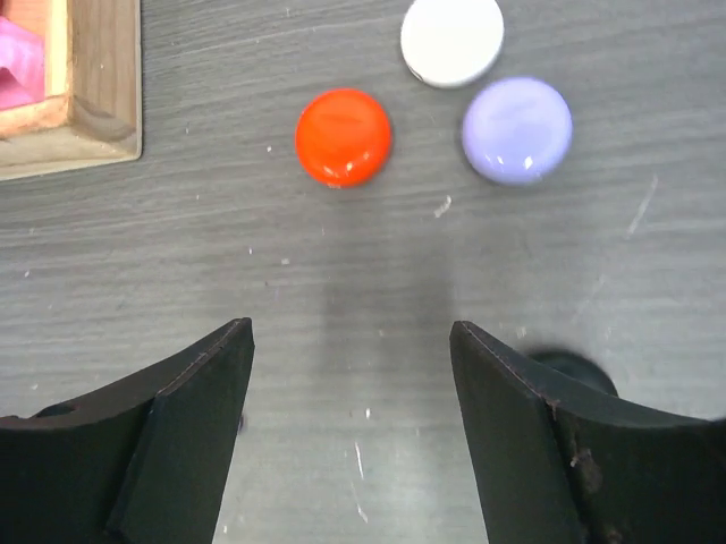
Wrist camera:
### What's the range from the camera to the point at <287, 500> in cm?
23.4 centimeters

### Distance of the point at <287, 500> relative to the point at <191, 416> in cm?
16.2 centimeters

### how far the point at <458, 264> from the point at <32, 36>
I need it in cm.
26.6 centimeters

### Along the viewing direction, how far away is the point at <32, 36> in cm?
24.6 centimeters

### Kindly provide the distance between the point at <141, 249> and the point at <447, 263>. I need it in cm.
17.7 centimeters

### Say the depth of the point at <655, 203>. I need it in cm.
20.6 centimeters

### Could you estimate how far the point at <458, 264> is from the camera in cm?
22.3 centimeters

